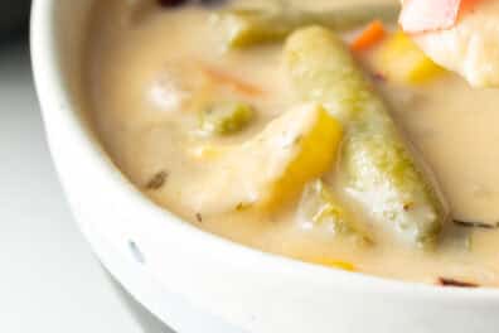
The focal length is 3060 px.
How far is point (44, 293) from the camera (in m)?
0.492
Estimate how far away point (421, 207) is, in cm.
44.0
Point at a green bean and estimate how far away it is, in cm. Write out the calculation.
Location: (364, 136)
Opposite edges: (299, 28), (427, 241)
Apparent size = √((427 − 299)² + (241 − 28)²) = 249 px
Physical size ≈ 3.7 cm
Depth = focal length × physical size ÷ apparent size = 3060 × 3.7 ÷ 249 = 45.5 cm
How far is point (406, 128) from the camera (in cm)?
46.3
